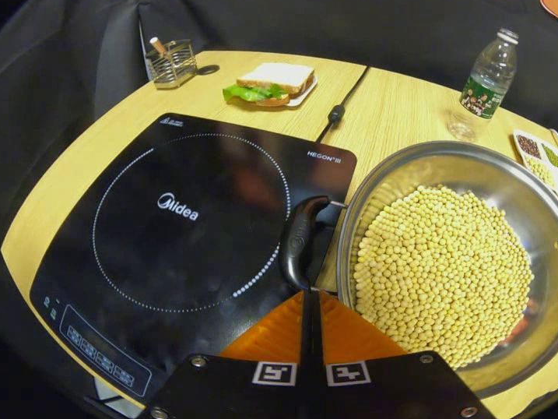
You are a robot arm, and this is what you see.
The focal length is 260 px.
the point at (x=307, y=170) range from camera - 22.0 cm
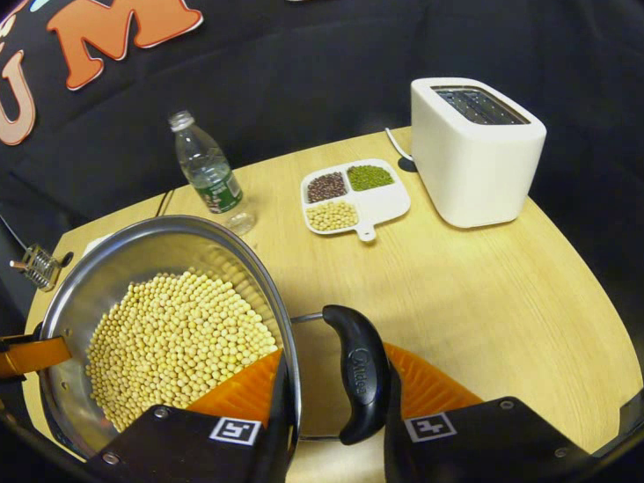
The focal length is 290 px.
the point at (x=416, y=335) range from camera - 26.7 cm
